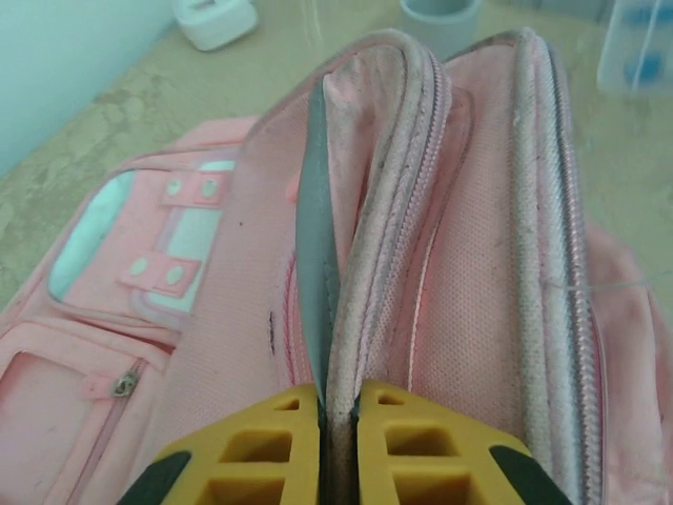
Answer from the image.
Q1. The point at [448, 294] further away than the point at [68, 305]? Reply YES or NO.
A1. NO.

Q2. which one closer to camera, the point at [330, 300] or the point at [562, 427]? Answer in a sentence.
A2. Between the point at [562, 427] and the point at [330, 300], the nearer to the camera turns out to be the point at [562, 427].

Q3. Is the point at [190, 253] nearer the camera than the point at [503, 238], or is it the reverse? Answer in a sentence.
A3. Of the point at [190, 253] and the point at [503, 238], the shallower in depth is the point at [503, 238].

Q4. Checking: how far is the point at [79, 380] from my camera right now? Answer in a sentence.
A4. The camera is separated from the point at [79, 380] by 23.6 centimeters.

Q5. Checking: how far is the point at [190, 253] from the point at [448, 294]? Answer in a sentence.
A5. Measured point to point, the point at [190, 253] and the point at [448, 294] are 20.5 centimeters apart.

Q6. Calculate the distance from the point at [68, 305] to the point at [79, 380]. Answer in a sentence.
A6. A straight line from the point at [68, 305] to the point at [79, 380] would be 5.2 centimeters long.

